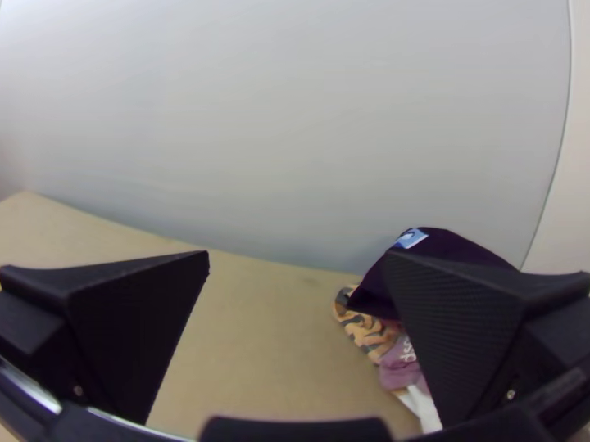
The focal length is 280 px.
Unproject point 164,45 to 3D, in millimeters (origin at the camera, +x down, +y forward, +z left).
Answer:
(-340, 434, 264)

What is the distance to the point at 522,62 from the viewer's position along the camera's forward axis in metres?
0.39

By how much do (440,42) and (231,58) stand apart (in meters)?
0.40

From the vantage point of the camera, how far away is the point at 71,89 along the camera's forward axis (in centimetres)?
46.7

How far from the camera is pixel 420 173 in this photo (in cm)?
51.4

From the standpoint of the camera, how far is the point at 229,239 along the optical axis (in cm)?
58.8

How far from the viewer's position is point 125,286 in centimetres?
5.9

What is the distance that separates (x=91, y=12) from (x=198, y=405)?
2.597ft

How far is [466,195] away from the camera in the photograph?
0.53 m

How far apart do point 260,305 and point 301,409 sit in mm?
188

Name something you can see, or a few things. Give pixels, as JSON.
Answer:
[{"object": "black cloth", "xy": [440, 246]}]

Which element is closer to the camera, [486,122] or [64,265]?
[64,265]

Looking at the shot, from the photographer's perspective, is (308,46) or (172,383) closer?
(172,383)

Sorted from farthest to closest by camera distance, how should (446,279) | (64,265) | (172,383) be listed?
(64,265)
(172,383)
(446,279)

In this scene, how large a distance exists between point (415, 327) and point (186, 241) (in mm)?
585

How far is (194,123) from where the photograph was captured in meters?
0.50

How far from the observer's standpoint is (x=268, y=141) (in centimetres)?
50.6

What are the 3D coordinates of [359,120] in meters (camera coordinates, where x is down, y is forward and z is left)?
(-0.181, 0.481, -0.118)
